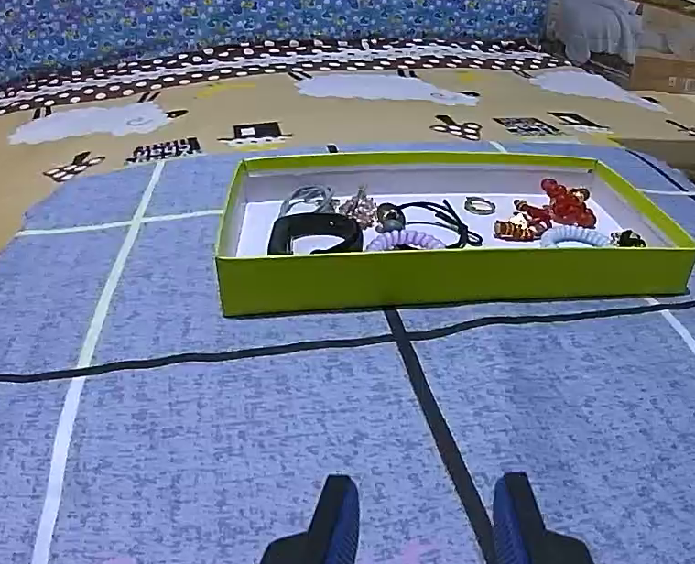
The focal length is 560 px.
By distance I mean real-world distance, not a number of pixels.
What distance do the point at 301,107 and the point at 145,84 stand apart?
17.30 inches

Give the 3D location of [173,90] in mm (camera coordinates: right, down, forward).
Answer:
(-363, -396, 1076)

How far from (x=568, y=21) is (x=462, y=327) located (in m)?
1.461

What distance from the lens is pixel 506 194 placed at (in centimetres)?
41.9

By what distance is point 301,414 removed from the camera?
0.227 meters

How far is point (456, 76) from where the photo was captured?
1.195m

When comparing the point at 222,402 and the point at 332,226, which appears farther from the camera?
the point at 332,226

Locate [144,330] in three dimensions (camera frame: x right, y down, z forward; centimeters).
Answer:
(-10.6, 2.3, 27.9)

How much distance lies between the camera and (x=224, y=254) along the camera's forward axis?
0.295m

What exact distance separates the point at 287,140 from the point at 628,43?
38.21 inches

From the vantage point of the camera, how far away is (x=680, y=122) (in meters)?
0.993

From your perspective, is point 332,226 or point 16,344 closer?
point 16,344

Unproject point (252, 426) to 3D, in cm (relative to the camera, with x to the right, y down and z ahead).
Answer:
(-3.9, 5.7, 22.1)

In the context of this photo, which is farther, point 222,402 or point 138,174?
point 138,174

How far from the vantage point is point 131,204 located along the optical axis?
0.421 m

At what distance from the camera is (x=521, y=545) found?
0.286 ft

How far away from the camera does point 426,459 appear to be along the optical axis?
0.204 metres

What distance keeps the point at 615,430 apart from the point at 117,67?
1.420m

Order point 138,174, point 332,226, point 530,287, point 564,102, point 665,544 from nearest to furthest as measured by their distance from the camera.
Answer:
1. point 665,544
2. point 530,287
3. point 332,226
4. point 138,174
5. point 564,102

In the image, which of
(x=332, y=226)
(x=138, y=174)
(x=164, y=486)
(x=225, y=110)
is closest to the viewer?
(x=164, y=486)

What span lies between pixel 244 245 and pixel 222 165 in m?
0.155

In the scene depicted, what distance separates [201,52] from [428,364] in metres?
1.310

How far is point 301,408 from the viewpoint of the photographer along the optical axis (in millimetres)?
229
